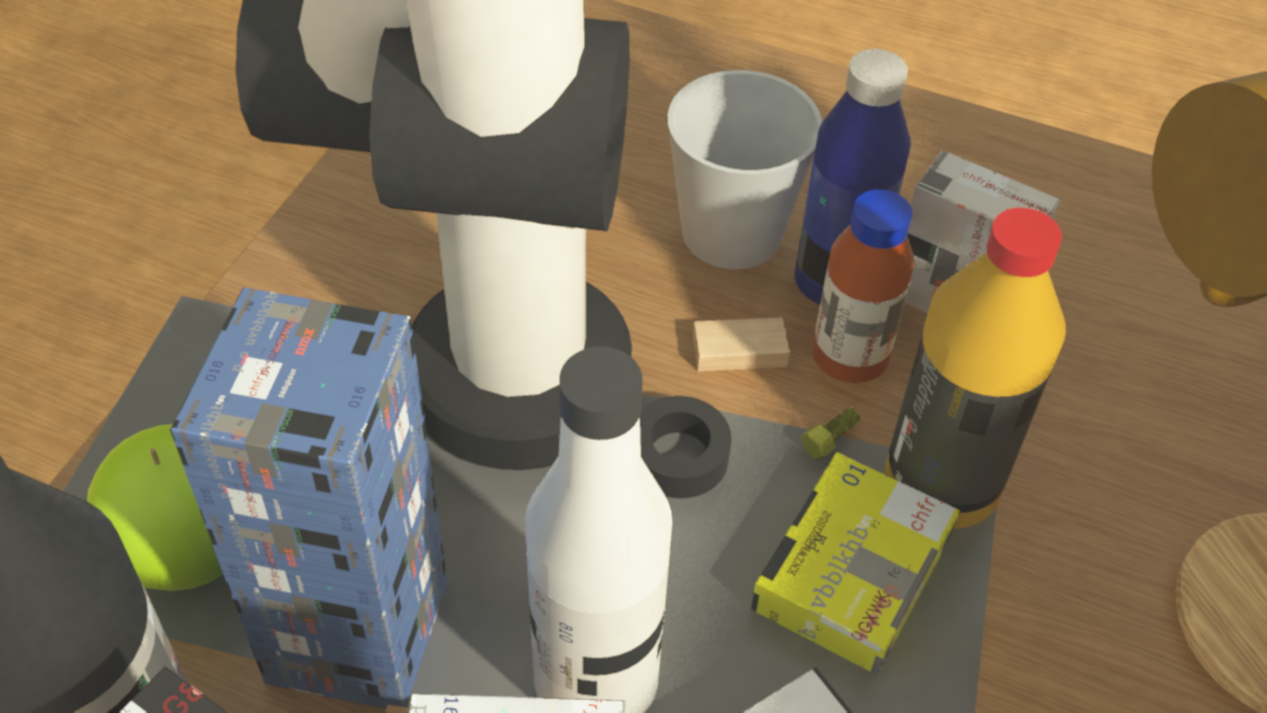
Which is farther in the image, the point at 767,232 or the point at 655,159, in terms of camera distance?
the point at 655,159

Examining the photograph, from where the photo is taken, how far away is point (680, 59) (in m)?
0.991

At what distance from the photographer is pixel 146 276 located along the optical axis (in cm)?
206.2

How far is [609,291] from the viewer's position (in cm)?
85.4

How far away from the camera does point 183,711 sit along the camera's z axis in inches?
18.78

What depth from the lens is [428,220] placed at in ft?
2.911

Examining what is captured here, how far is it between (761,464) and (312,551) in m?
0.282

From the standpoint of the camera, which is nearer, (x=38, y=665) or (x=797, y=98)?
(x=38, y=665)

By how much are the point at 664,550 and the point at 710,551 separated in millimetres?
164

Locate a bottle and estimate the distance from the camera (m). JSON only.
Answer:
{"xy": [865, 289], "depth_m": 0.755}

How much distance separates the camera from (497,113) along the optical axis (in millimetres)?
600

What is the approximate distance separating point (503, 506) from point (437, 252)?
0.189 metres

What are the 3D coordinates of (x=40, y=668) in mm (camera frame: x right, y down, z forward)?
(-202, 106, 490)

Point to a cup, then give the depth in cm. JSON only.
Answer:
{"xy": [741, 139], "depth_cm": 87.4}

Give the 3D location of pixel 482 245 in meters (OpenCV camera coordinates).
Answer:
(-0.070, -0.052, 0.673)

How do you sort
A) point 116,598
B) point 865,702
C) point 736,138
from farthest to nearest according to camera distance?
point 736,138
point 865,702
point 116,598

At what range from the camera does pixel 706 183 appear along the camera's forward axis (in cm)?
80.7

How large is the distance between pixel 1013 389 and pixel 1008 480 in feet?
0.413

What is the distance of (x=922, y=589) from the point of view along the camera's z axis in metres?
0.727
